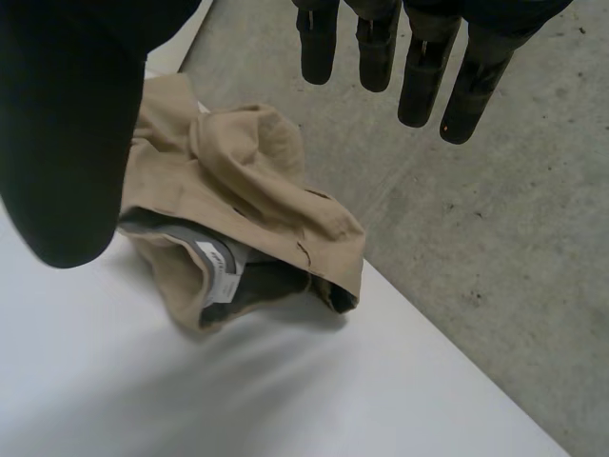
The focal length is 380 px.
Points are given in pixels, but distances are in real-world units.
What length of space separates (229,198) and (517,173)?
398mm

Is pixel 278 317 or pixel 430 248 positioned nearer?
pixel 278 317

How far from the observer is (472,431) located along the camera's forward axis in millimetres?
372

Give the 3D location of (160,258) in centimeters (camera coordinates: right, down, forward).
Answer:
(-10.7, 2.5, 28.4)

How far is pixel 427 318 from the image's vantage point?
0.58 metres

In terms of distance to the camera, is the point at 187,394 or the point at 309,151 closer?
the point at 187,394

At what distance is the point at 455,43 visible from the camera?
0.56 meters

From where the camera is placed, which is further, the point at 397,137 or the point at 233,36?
the point at 233,36

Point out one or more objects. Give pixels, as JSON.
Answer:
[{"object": "shorts", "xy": [238, 229]}]

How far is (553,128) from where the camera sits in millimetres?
495

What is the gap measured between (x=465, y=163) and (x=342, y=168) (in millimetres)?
202

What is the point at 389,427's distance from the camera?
308mm

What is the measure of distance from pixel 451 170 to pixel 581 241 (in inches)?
7.46

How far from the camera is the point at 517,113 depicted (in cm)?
51.7

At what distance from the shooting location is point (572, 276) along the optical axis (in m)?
0.48

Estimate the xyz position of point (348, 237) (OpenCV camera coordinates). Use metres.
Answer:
(0.045, 0.012, 0.359)

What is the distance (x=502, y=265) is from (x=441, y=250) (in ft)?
0.28

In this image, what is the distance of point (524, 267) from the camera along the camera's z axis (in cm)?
51.0
